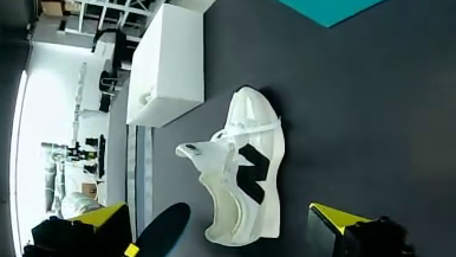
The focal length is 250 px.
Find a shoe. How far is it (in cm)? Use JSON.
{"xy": [238, 164], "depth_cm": 39.5}
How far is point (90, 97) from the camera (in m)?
4.31
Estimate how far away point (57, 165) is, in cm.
151.5
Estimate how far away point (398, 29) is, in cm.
25.3
